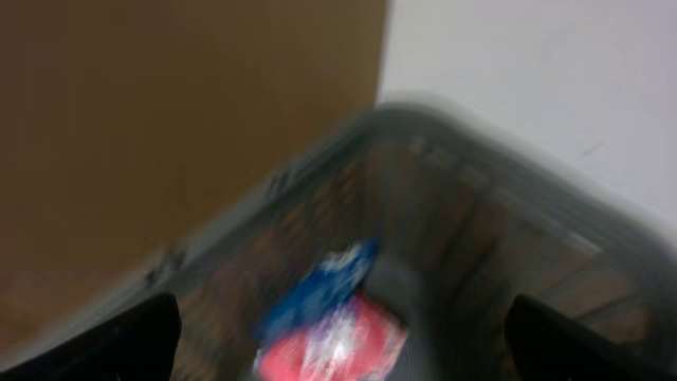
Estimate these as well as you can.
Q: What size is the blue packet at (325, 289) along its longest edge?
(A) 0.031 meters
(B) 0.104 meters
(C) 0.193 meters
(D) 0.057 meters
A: (C)
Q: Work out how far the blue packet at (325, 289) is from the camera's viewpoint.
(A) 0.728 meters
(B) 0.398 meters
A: (B)
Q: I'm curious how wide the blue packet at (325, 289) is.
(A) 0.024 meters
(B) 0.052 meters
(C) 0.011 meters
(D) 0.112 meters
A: (B)
